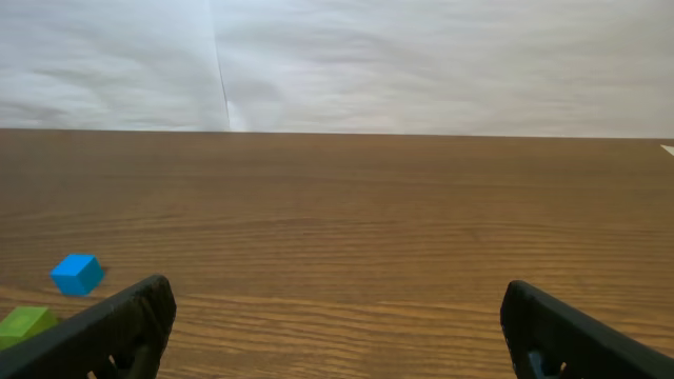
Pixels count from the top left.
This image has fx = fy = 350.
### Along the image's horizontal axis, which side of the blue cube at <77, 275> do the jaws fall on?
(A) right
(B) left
A

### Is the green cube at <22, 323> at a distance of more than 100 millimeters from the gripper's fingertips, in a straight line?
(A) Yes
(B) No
A

